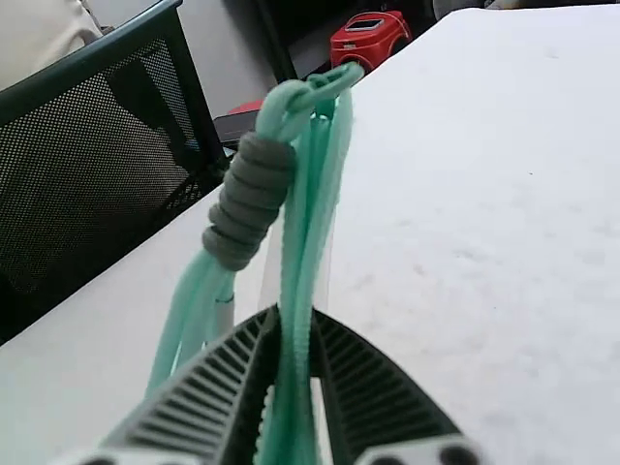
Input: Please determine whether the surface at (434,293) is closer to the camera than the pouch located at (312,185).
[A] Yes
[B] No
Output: B
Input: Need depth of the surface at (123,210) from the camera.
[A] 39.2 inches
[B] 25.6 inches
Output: B
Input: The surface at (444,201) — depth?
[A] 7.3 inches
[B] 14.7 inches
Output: B
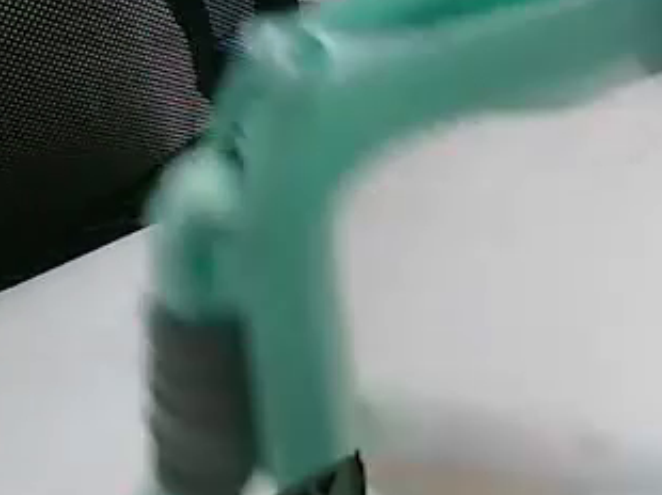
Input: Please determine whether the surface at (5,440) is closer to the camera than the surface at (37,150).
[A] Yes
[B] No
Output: A
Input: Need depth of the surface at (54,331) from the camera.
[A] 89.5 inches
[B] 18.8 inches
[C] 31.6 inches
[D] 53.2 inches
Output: B
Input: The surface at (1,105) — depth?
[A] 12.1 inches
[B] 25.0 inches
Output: B
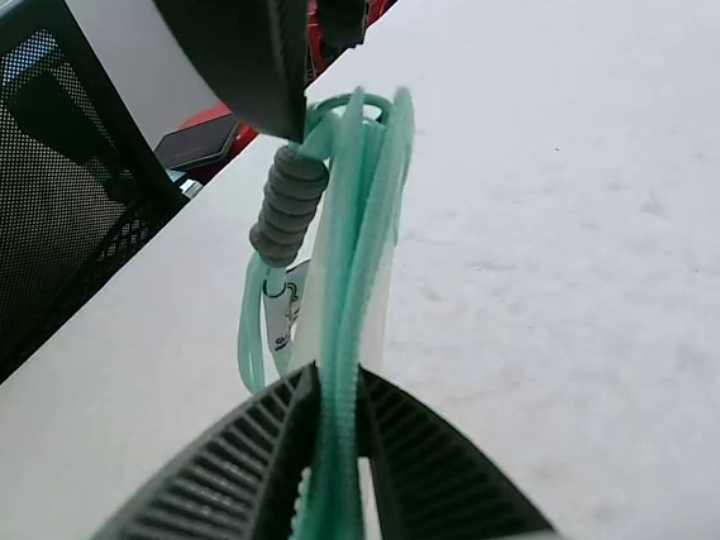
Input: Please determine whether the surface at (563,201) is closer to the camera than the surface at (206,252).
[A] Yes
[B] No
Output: A
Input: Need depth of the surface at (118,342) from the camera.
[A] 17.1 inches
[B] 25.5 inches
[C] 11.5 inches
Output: A
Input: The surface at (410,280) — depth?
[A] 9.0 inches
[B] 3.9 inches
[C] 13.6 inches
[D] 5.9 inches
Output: C
